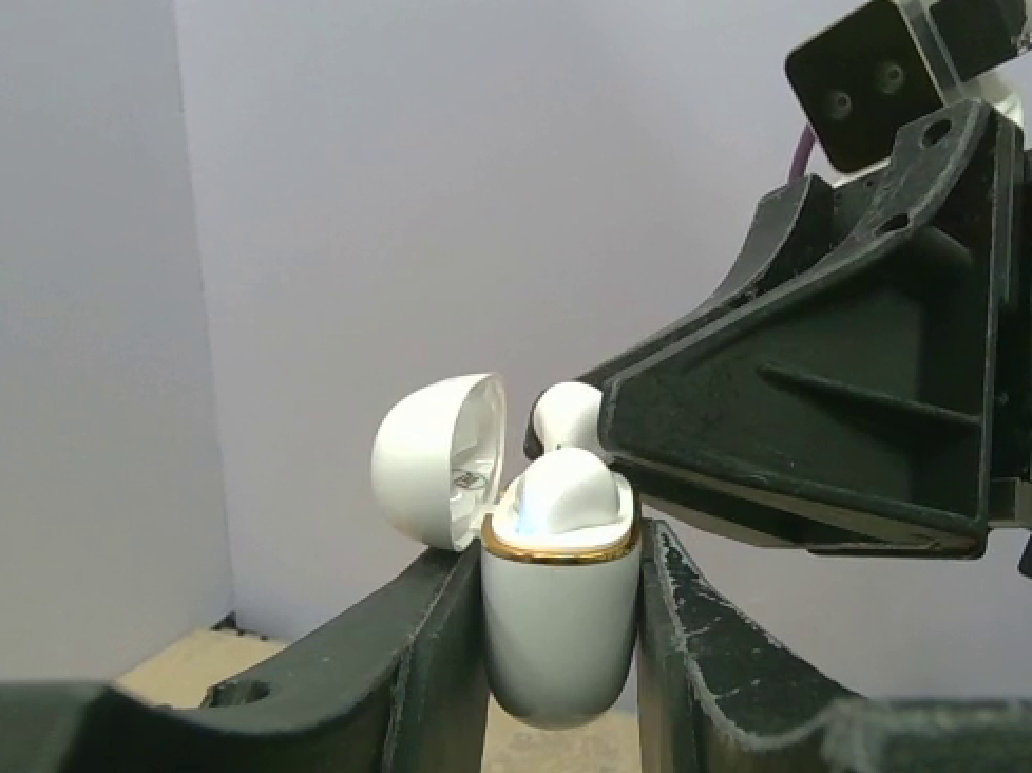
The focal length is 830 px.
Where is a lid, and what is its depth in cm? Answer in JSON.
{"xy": [440, 442], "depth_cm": 10.8}
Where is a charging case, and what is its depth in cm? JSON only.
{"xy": [558, 533], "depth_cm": 11.0}
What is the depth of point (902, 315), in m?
0.17
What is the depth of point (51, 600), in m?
0.67
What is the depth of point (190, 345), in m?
0.79
